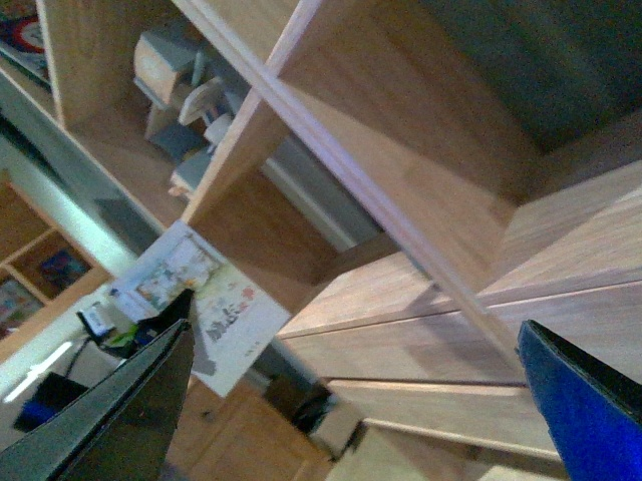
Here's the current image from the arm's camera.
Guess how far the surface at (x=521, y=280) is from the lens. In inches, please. 15.9 inches
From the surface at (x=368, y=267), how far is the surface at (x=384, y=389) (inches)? 9.6 inches
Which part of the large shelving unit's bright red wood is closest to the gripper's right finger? The wood is light brown, not red.
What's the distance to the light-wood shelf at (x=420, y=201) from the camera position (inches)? 17.6 inches
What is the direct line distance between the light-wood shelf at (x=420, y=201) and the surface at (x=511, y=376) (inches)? 10.3 inches
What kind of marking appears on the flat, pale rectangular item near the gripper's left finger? It bears a colourful printed illustration on a pale background.
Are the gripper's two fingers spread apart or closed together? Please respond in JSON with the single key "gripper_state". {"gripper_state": "spread apart"}
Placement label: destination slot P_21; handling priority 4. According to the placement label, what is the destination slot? The destination slot is P_21.
